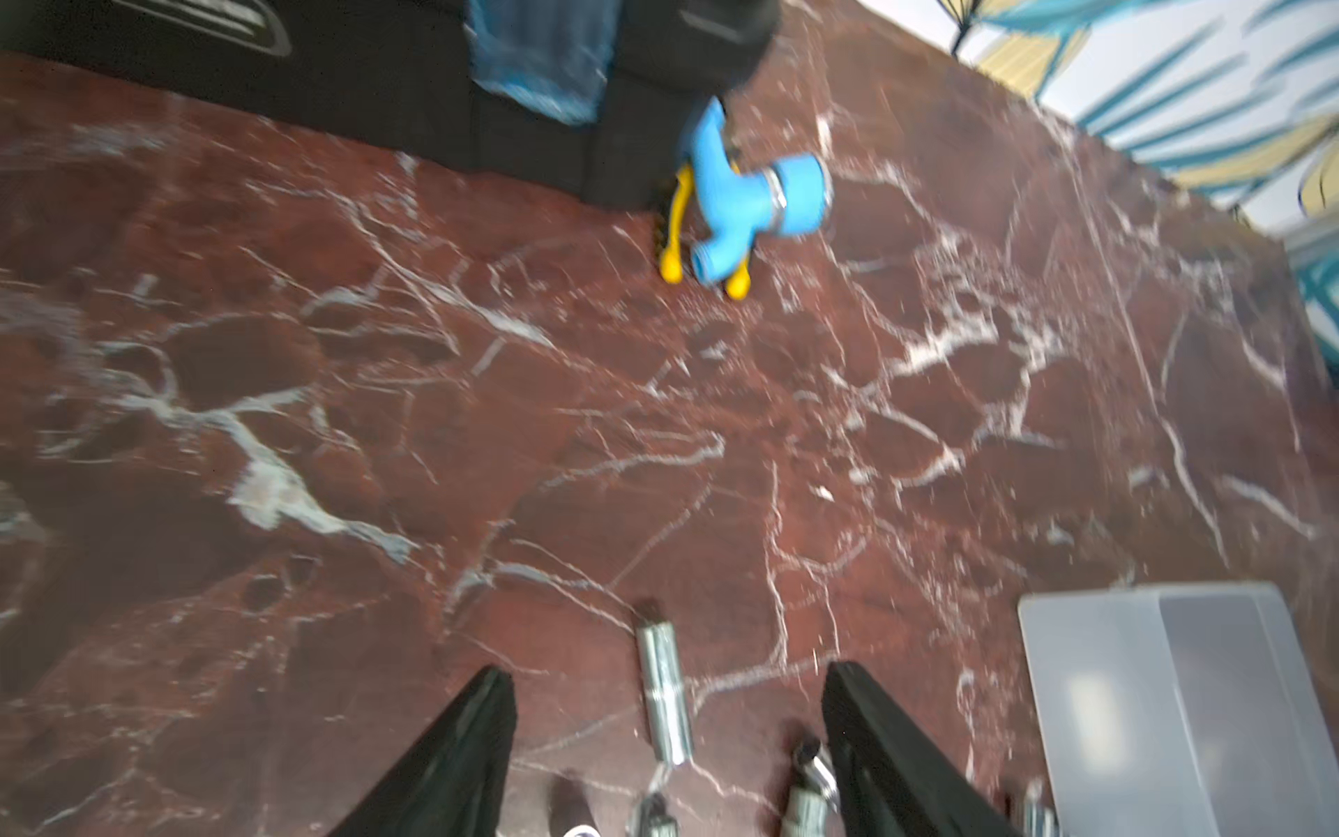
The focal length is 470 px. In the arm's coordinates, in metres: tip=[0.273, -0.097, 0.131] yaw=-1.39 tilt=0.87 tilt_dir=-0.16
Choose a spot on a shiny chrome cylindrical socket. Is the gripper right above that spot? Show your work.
Shiny chrome cylindrical socket: pixel (662, 675)
Spot straight below the gripper: (567, 636)
Offset right in the picture: about 0.037 m
Offset up in the picture: about -0.014 m
Picture right, in the arm's axes = (cos(yaw), sin(yaw)) = (cos(-1.39), sin(-1.39)) = (0.180, -0.984)
Picture up, in the arm's axes = (-sin(yaw), cos(yaw)) = (0.984, 0.180)
Move = offset right * picture right + offset up * picture up = 0.037 * (0.180, -0.984) + (-0.014) * (0.984, 0.180) = (-0.007, -0.039) m
Target = tip + move = (0.273, -0.097) + (-0.007, -0.039) = (0.266, -0.136) m
Distance to move = sqrt((-0.007)^2 + (-0.039)^2) = 0.040 m
Lined up (within 0.02 m)? 0.040 >= 0.02, so no
